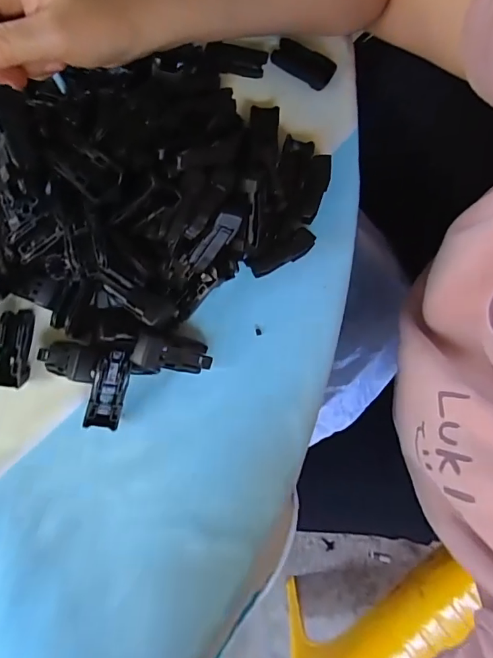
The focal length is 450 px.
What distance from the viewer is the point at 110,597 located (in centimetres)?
29.5

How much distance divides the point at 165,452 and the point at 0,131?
8.16 inches

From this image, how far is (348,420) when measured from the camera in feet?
1.56

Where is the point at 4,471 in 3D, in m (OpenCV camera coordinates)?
(-0.148, 0.081, 0.301)

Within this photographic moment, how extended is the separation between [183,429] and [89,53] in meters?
0.23

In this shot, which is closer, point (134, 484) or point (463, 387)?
point (463, 387)

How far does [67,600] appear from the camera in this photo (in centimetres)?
29.7

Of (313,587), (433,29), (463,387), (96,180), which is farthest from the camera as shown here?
(313,587)

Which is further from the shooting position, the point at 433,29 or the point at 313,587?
the point at 313,587

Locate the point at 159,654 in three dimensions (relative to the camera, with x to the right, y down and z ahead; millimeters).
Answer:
(-48, 174, 293)

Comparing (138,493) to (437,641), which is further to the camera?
(437,641)

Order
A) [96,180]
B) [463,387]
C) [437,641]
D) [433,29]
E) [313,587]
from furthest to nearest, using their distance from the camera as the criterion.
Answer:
[313,587]
[437,641]
[433,29]
[463,387]
[96,180]

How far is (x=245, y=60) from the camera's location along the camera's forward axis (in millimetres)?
288

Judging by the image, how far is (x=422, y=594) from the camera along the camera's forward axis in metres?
0.70

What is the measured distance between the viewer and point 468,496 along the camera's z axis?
0.744ft

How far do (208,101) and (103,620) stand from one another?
0.32 m

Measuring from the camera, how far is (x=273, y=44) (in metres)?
0.30

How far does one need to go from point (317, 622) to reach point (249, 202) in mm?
1059

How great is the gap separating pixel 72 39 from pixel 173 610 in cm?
31.9

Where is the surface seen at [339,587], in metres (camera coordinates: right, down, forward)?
(0.206, 0.535, 1.099)

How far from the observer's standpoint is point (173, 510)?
296 millimetres

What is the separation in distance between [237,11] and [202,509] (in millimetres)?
309

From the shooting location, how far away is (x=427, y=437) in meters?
0.26
